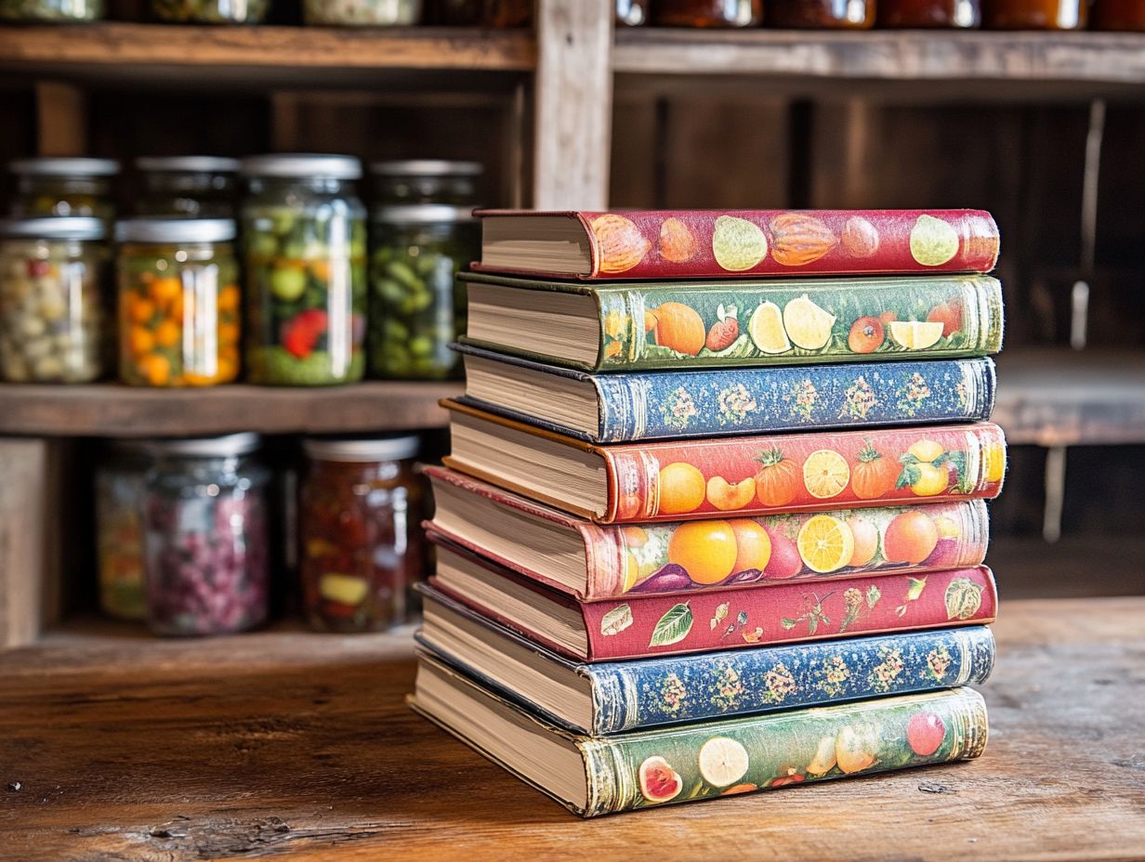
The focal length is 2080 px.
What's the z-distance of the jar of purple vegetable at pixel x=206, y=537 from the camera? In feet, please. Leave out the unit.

4.3

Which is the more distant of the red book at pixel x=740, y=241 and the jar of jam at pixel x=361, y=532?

jar of jam

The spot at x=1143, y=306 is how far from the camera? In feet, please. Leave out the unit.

5.7

